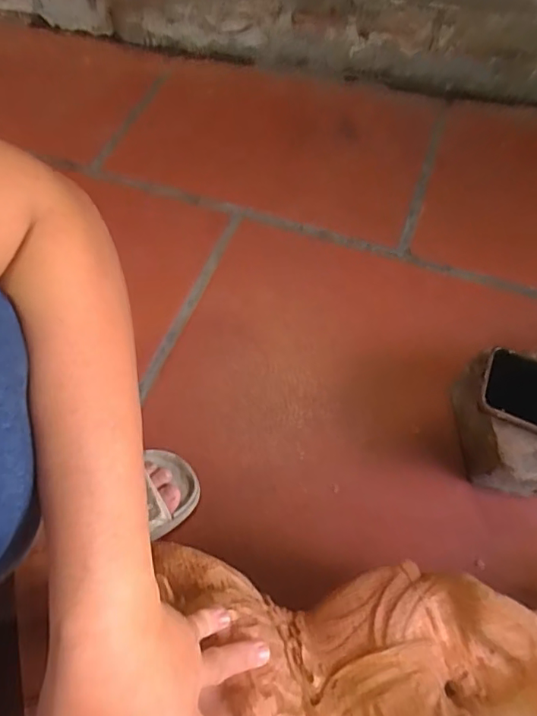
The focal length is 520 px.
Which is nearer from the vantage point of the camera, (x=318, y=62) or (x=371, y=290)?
(x=371, y=290)

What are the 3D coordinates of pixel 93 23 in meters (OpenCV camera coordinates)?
(-0.341, -0.653, 0.954)

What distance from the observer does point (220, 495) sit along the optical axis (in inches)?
23.39

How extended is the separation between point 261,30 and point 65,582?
957 mm

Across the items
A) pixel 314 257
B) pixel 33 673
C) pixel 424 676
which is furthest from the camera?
pixel 314 257

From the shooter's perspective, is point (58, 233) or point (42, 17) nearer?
point (58, 233)

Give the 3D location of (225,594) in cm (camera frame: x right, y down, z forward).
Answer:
(-3.1, 17.0, 40.1)

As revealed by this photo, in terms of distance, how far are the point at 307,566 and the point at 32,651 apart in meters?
0.305

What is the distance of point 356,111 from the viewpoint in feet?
2.997

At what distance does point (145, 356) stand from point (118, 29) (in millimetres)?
679

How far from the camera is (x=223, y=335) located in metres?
0.693

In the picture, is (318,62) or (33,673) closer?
(33,673)

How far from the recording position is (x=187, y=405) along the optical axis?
0.646 metres

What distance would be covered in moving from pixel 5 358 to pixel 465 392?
484 millimetres

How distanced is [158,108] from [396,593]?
85.0cm

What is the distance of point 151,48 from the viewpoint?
0.985 m

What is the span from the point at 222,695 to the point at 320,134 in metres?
0.852

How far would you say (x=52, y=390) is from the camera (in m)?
0.248

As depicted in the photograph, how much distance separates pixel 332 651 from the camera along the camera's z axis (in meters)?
0.406

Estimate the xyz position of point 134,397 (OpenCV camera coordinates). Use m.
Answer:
(-0.070, 0.020, 0.277)

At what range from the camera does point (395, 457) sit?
1.993 ft

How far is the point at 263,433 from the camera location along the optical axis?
24.93 inches

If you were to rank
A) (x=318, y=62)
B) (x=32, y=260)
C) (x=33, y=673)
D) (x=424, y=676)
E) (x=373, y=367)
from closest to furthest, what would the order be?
(x=32, y=260), (x=33, y=673), (x=424, y=676), (x=373, y=367), (x=318, y=62)
